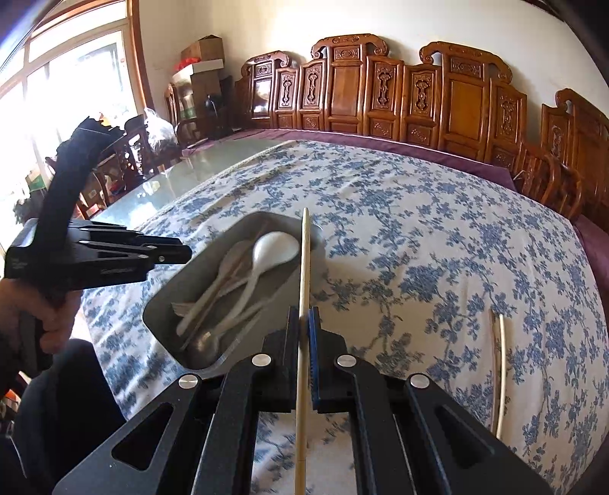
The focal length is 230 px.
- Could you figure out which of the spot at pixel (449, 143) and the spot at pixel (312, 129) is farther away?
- The spot at pixel (312, 129).
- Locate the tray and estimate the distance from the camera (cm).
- (167, 297), 23.1 centimeters
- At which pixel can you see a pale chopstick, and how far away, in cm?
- (303, 274), 14.5 centimeters
